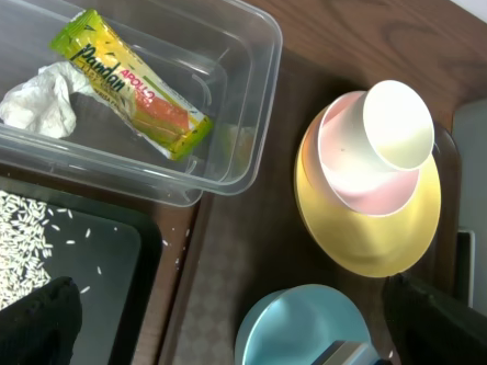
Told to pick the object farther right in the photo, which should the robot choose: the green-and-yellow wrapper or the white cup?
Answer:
the white cup
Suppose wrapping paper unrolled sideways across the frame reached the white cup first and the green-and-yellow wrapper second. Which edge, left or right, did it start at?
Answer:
right
